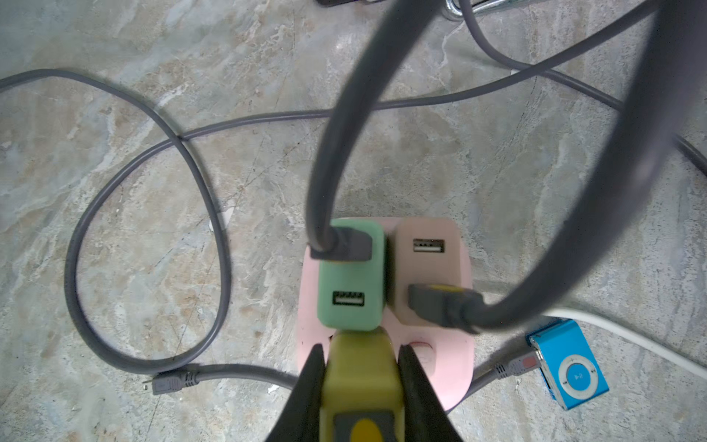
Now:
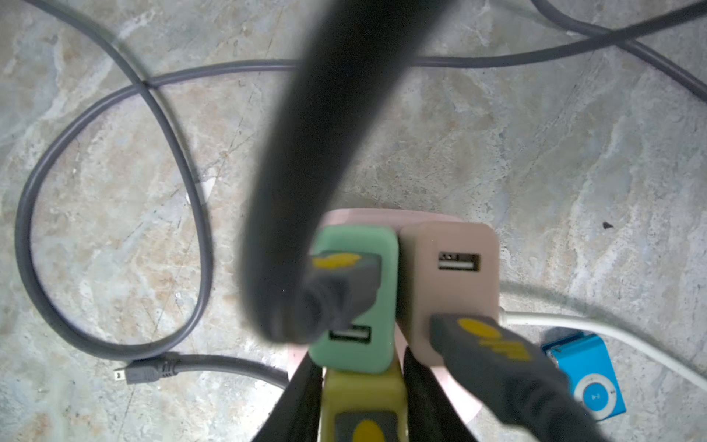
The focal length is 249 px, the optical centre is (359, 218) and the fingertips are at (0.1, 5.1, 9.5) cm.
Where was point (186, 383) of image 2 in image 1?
[205, 393]
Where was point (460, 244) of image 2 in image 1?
[429, 233]
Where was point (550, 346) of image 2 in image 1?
[532, 334]
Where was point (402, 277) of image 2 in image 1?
[389, 268]
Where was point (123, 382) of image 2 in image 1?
[148, 395]
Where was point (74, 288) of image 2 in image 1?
[110, 310]
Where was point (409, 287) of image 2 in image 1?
[393, 272]
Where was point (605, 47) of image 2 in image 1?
[542, 81]
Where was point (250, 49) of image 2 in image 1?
[262, 106]
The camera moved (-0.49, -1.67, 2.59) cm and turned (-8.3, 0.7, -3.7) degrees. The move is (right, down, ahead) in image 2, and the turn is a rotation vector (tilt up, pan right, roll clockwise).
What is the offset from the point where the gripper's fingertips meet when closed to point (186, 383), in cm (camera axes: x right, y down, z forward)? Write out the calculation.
Same point in image 1: (205, 393)
Lens distortion: small
Corrected for the turn = (205, 393) rotated by (8.3, -0.7, 3.7) degrees = (204, 336)
Parallax in y = 336 - 383 = -47 px
Pixels from centre = 336 - 218 = 118 px
Depth = (focal length * move down - pixels from centre * move ahead) / parallax = (249 * (-1.67) - 118 * 2.59) / (-47) = (-415.83 - 305.62) / (-47) = -721.45 / (-47) = 15.4 cm
Right of the camera: about -10.8 cm
Down from the camera: about 9.5 cm
From the fingertips = (right, down, depth) - fingertips = (-10.8, 9.5, 15.4) - (0.1, 5.1, 9.5) = (-10.9, 4.4, 5.9) cm
Is that point where the fingertips would close? no
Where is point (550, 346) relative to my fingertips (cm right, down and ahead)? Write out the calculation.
Same point in image 1: (532, 334)
Lens distortion: small
Corrected for the turn = (532, 334) rotated by (8.3, -0.7, 3.7) degrees = (512, 302)
Parallax in y = 302 - 346 = -44 px
Pixels from centre = 302 - 218 = 84 px
Depth = (focal length * move down - pixels from centre * move ahead) / parallax = (249 * (-1.67) - 84 * 2.59) / (-44) = (-415.83 - 217.56) / (-44) = -633.39 / (-44) = 14.4 cm
Right of the camera: about 11.0 cm
Down from the camera: about 6.9 cm
From the fingertips = (right, down, depth) - fingertips = (11.0, 6.9, 14.4) - (0.1, 5.1, 9.5) = (10.9, 1.8, 4.9) cm
Is that point where the fingertips would close? no
